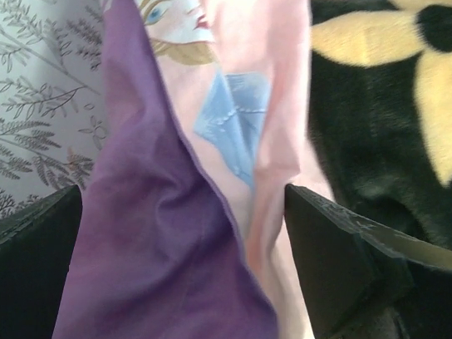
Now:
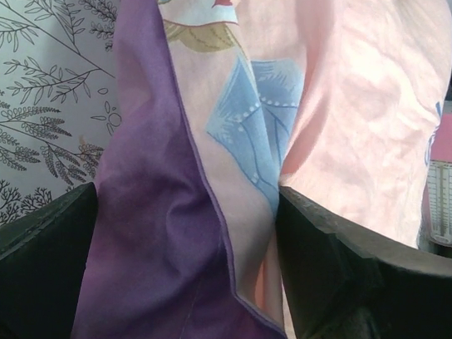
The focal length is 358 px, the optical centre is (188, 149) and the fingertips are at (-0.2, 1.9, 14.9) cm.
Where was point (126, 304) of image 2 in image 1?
[121, 291]
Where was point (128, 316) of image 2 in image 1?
[123, 300]
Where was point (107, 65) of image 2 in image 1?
[93, 83]
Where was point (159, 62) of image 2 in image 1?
[146, 76]
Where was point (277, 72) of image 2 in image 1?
[247, 83]
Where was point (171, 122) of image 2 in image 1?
[158, 128]
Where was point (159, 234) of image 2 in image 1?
[149, 228]
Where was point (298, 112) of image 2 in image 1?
[266, 117]
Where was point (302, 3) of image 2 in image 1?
[262, 25]
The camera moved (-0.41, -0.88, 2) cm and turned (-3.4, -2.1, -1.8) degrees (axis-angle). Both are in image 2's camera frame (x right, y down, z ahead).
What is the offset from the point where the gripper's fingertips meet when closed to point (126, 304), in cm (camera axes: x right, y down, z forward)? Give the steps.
Match in image 1: (121, 291)
Lens distortion: small
Corrected for the turn = (121, 291) rotated by (3.4, 2.1, 1.8) degrees = (132, 264)
Shift in y = 264 - 304 = -40 px
Pixels from centre = 264 - 149 = 115 px
Depth = (focal length * move down - pixels from centre * move ahead) / shift = (358 * (-0.88) - 115 * 2) / (-40) = (-315.04 - 230) / (-40) = -545.04 / (-40) = 13.6 cm
Right of the camera = (x - centre x) * depth / focal length = (126 - 188) * 13.6 / 358 = -2.4 cm
Down from the camera = (y - centre y) * depth / focal length = (304 - 149) * 13.6 / 358 = 5.9 cm
Offset = (right, down, depth) - fingertips = (-2.4, 5.9, 13.6) - (-0.2, 1.9, 14.9) = (-2.2, 4.0, -1.3) cm
Between the fingers? maybe
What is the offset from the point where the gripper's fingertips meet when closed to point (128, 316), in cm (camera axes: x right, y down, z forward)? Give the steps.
Match in image 1: (123, 300)
Lens distortion: small
Corrected for the turn = (123, 300) rotated by (3.4, 2.1, 1.8) degrees = (134, 273)
Shift in y = 273 - 316 = -43 px
Pixels from centre = 273 - 149 = 124 px
Depth = (focal length * move down - pixels from centre * move ahead) / shift = (358 * (-0.88) - 124 * 2) / (-43) = (-315.04 - 248) / (-43) = -563.04 / (-43) = 13.1 cm
Right of the camera = (x - centre x) * depth / focal length = (128 - 188) * 13.1 / 358 = -2.2 cm
Down from the camera = (y - centre y) * depth / focal length = (316 - 149) * 13.1 / 358 = 6.1 cm
Offset = (right, down, depth) - fingertips = (-2.2, 6.1, 13.1) - (-0.2, 1.9, 14.9) = (-2.0, 4.2, -1.8) cm
Between the fingers? maybe
